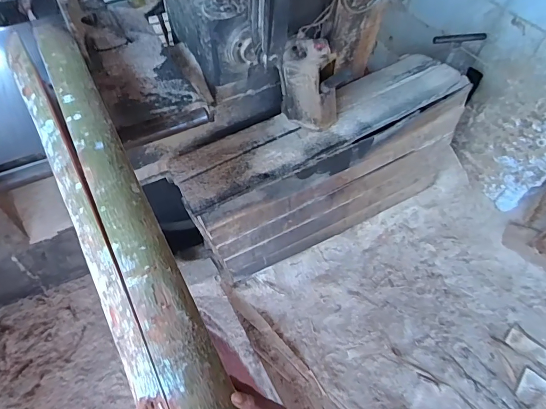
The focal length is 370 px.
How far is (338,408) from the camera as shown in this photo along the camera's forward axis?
57.86 inches

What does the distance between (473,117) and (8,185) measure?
1.826m

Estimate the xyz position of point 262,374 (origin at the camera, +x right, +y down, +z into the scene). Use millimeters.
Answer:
(-40, 642, 1402)

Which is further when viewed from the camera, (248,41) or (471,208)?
(471,208)

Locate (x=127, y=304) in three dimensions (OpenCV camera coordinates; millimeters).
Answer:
(-240, 164, 603)

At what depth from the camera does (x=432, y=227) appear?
1.888m

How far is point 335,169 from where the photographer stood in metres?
1.360

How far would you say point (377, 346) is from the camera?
1.627 metres

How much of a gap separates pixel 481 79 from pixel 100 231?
1.698 m

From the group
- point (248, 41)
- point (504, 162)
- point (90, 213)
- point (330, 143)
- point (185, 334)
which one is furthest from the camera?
point (504, 162)

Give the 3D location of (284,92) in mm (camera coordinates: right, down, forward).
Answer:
(36, -387, 1307)

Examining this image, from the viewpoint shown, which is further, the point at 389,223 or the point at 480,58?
the point at 389,223

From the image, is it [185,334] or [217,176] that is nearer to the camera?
[185,334]

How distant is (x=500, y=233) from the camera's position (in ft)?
5.750

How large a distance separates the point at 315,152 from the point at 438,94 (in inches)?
20.42

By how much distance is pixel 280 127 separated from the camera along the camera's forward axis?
137.7 centimetres

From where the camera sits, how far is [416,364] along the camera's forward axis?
1579 mm

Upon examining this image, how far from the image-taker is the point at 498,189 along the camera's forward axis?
179.6 centimetres

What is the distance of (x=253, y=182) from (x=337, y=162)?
0.321 m

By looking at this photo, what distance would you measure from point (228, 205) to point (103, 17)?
755mm

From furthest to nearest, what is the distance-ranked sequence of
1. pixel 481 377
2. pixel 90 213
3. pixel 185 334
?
pixel 481 377 → pixel 90 213 → pixel 185 334

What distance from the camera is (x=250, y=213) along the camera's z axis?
4.369ft

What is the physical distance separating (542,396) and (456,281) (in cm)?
51.5
